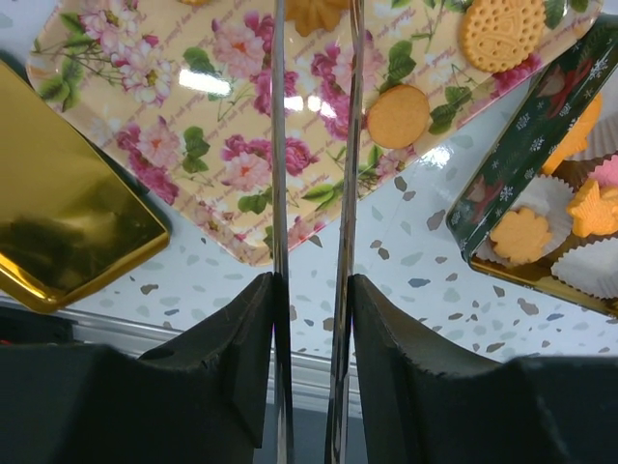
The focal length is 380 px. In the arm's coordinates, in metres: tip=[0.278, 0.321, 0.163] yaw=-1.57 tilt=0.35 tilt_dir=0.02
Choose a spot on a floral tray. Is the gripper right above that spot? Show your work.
Floral tray: at (161, 81)
Spot straight below the gripper: (316, 160)
Gap right in the image ≈ -0.102 m
Gap up in the image ≈ 0.056 m
Image right, in the arm's axes = (cos(yaw), sin(yaw)) = (cos(-1.57), sin(-1.57)) = (0.001, -1.000)
Image up, in the arm's axes = (-sin(yaw), cos(yaw)) = (1.000, 0.001)
Move = gap right * image right + gap up * image up = -0.102 * (0.001, -1.000) + 0.056 * (1.000, 0.001) = (0.056, 0.102) m
Target = tip + move = (0.278, 0.321) + (0.056, 0.102) = (0.334, 0.423) m
Length of the move = sqrt(0.056^2 + 0.102^2) = 0.116 m
Lined up (within 0.02 m)? 0.116 >= 0.02, so no
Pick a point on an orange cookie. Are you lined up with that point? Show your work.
Orange cookie: at (500, 31)
Spot straight below the gripper: (316, 160)
Gap right in the image ≈ 0.109 m
Gap up in the image ≈ 0.085 m
Image right, in the arm's axes = (cos(yaw), sin(yaw)) = (cos(-1.57), sin(-1.57)) = (0.001, -1.000)
Image up, in the arm's axes = (-sin(yaw), cos(yaw)) = (1.000, 0.001)
Move = gap right * image right + gap up * image up = 0.109 * (0.001, -1.000) + 0.085 * (1.000, 0.001) = (0.085, -0.109) m
Target = tip + move = (0.278, 0.321) + (0.085, -0.109) = (0.363, 0.212) m
Length of the move = sqrt(0.085^2 + (-0.109)^2) = 0.138 m
Lined up (within 0.02 m)? 0.138 >= 0.02, so no
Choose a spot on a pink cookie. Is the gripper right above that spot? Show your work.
Pink cookie: at (602, 178)
Spot straight below the gripper: (316, 160)
Gap right in the image ≈ 0.203 m
Gap up in the image ≈ -0.007 m
Image right, in the arm's axes = (cos(yaw), sin(yaw)) = (cos(-1.57), sin(-1.57)) = (0.001, -1.000)
Image up, in the arm's axes = (-sin(yaw), cos(yaw)) = (1.000, 0.001)
Move = gap right * image right + gap up * image up = 0.203 * (0.001, -1.000) + (-0.007) * (1.000, 0.001) = (-0.007, -0.203) m
Target = tip + move = (0.278, 0.321) + (-0.007, -0.203) = (0.271, 0.118) m
Length of the move = sqrt((-0.007)^2 + (-0.203)^2) = 0.203 m
Lined up (within 0.02 m)? 0.203 >= 0.02, so no
